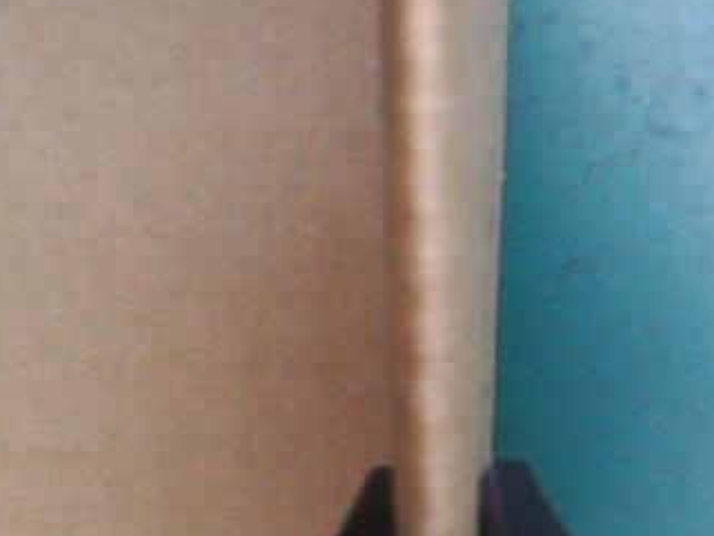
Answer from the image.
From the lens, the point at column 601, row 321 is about 21.5 centimetres away.
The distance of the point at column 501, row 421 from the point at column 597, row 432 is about 1.9 centimetres.
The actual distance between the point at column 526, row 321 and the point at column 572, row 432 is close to 2.4 centimetres.
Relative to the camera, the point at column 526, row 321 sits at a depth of 21.8 centimetres.
